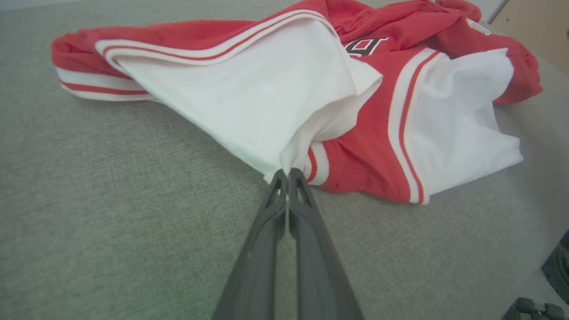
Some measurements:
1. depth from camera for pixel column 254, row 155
Estimated at 0.115 metres.
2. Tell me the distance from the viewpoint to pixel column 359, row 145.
Maybe 0.133 metres.
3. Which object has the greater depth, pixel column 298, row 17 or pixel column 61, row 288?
Pixel column 298, row 17 lies farther out.
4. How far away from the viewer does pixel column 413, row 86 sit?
About 0.158 metres.
